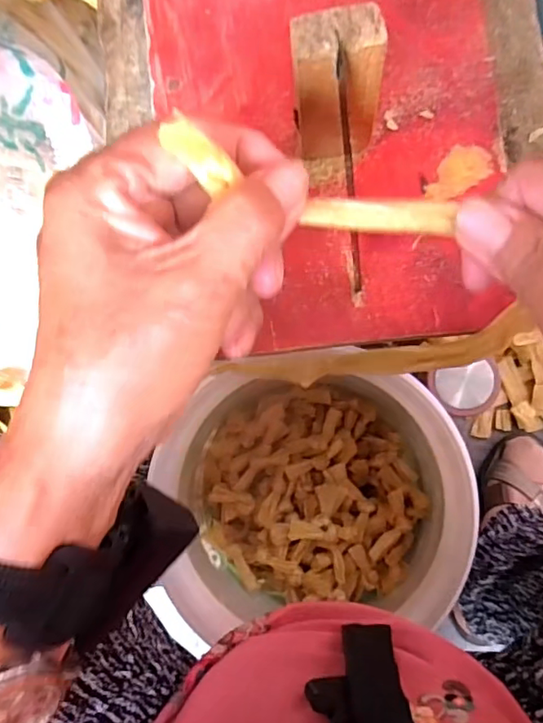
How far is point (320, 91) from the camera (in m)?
0.225
